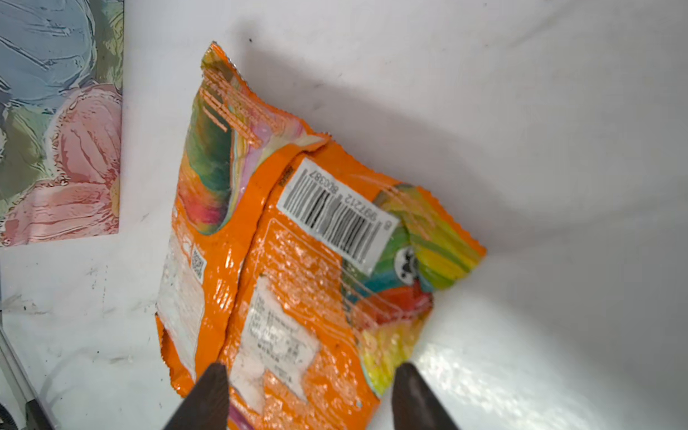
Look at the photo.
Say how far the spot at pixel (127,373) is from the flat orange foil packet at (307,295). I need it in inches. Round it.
10 inches
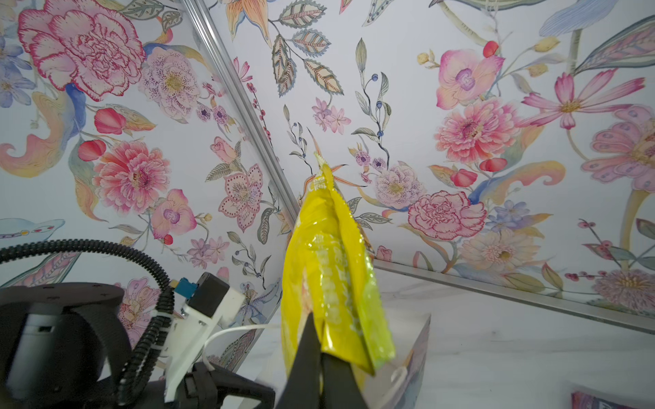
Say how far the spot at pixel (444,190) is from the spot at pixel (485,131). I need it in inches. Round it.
5 inches
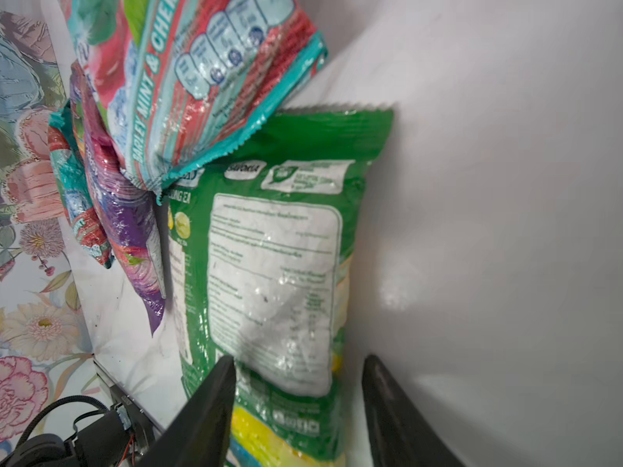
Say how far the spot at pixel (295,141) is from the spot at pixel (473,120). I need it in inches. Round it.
2 inches
